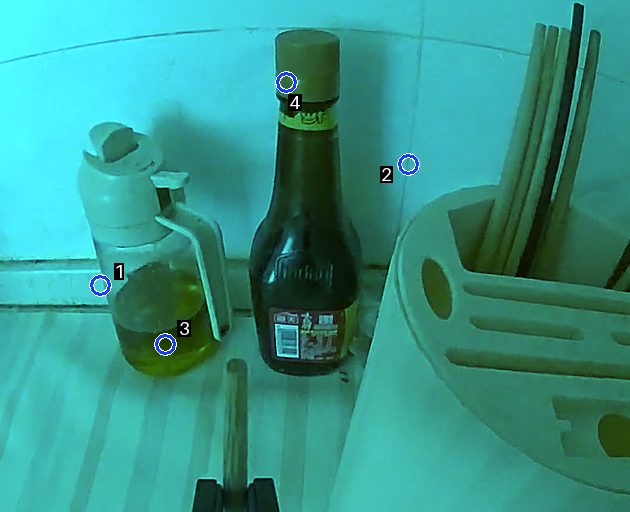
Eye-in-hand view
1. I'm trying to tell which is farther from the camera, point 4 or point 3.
point 3
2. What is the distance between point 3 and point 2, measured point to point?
0.21 meters
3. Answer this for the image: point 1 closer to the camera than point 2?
no
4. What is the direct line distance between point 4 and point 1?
0.25 meters
